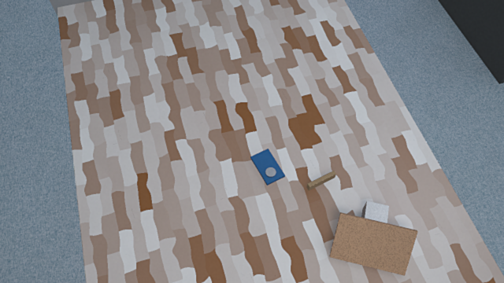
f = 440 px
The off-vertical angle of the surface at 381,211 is 90°.
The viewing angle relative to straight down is 30°.
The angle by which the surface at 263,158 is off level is 0°.
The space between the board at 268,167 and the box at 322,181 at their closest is 5.7 cm.
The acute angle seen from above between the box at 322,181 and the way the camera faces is 62°.
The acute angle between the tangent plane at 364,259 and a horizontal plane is 44°.
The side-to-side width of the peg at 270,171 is 2.5 cm.
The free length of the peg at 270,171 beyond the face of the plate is 0.6 cm.
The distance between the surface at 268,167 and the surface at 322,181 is 13.4 cm.
